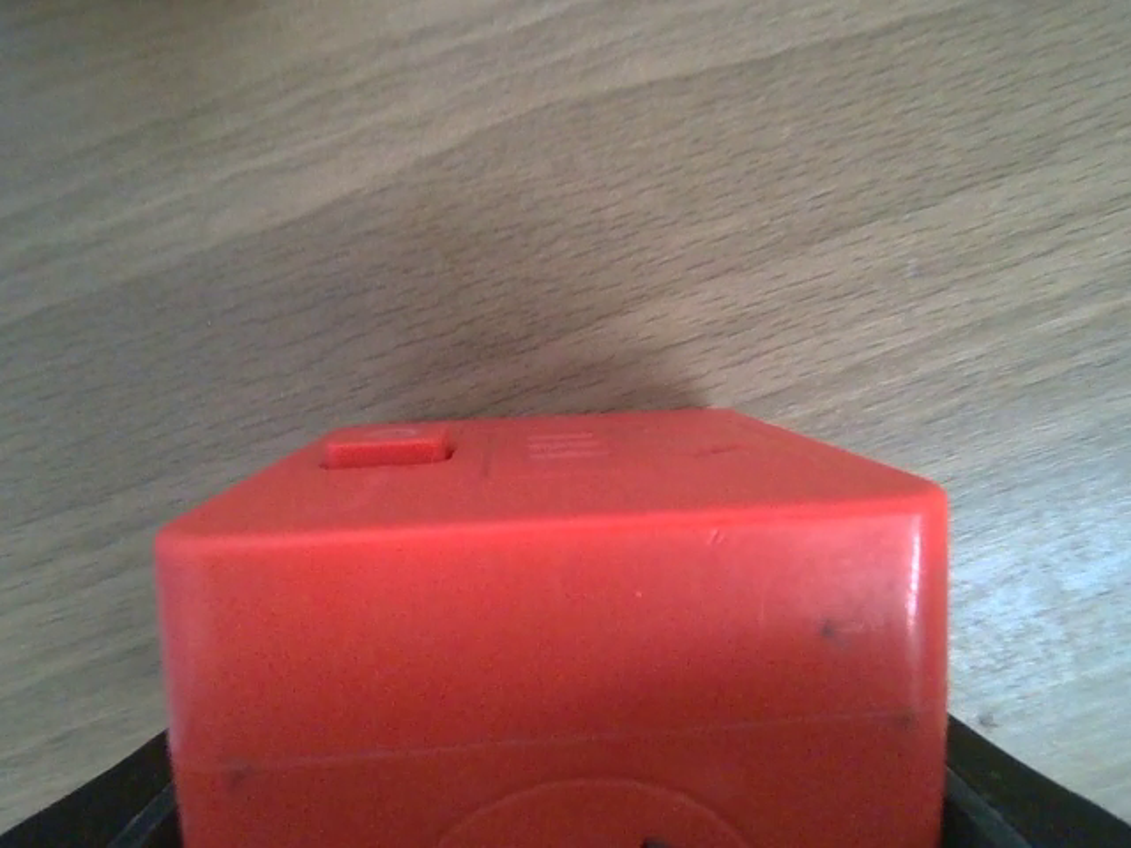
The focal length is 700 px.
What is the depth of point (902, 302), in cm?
10.6
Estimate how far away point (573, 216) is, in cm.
10.5
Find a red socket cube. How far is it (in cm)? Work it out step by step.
Position in the image: (633, 628)
Endpoints: (163, 628), (944, 628)
Apparent size = 944 − 163 = 781 px
Actual size ≈ 5.7 cm
Distance from the camera = focal length × actual size / apparent size = 700 × 5.7 / 781 = 5.1 cm
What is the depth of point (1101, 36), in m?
0.101
